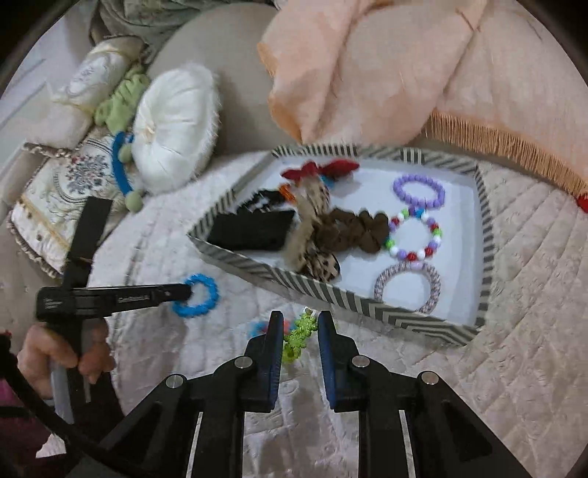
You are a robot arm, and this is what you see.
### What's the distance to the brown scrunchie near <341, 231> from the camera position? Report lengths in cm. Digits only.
21.6

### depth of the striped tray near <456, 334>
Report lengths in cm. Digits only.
12.1

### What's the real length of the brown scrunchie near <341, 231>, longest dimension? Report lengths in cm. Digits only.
6.9

